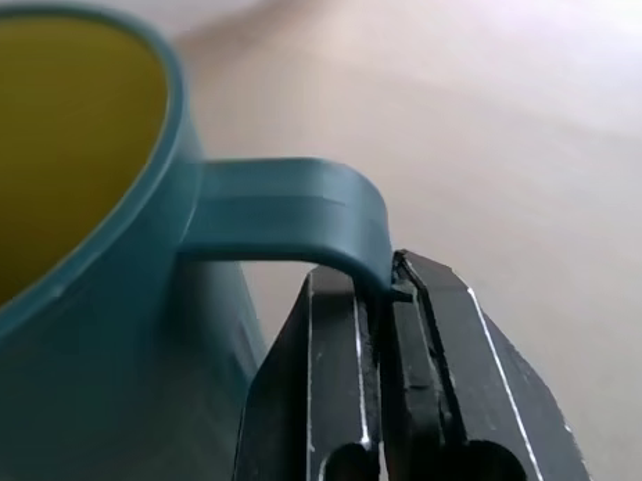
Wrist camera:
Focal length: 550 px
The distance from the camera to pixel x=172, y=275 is 7.3 centimetres.
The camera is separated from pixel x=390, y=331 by 7.4 centimetres.
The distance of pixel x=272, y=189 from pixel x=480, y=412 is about 4.2 centimetres.
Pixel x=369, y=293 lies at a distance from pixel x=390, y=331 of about 0.6 centimetres.
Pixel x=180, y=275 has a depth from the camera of 7.5 centimetres.
